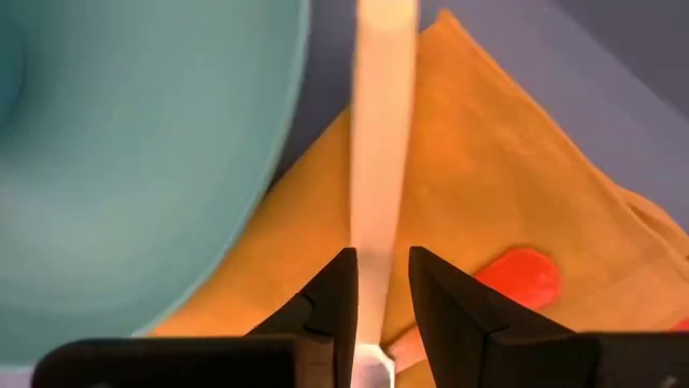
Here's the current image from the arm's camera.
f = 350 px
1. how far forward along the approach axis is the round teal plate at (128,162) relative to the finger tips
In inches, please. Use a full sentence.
For the fingertips to be even with the round teal plate at (128,162), the arm must advance 1.7 inches.
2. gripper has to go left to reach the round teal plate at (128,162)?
Yep
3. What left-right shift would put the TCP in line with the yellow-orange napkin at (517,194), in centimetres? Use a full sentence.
The side offset from the fingertips to the yellow-orange napkin at (517,194) works out to 4.5 centimetres to the right.
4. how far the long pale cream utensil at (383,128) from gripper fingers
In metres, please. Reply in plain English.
Straight-line range from the fingertips to the long pale cream utensil at (383,128): 0.040 metres.
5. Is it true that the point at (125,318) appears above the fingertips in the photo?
Nope.
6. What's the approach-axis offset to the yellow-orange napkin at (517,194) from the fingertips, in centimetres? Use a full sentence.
Moving straight along its axis, the tool tip reaches the level of the yellow-orange napkin at (517,194) after 1.0 centimetres.
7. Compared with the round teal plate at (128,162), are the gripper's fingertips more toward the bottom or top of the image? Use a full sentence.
The gripper's fingertips are closer to the bottom edge than the round teal plate at (128,162).
